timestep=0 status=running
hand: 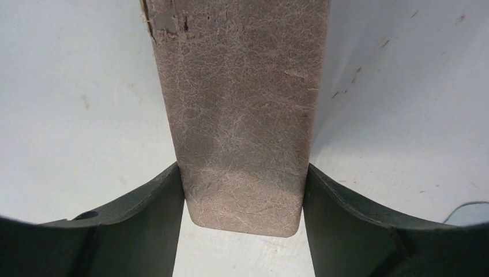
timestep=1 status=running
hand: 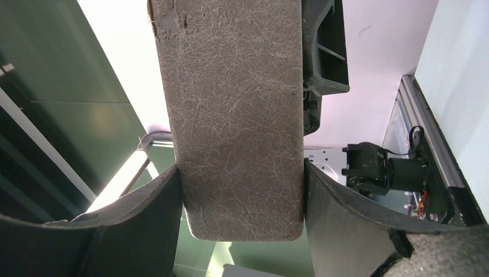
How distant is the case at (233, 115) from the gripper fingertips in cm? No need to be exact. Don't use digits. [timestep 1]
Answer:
Four centimetres
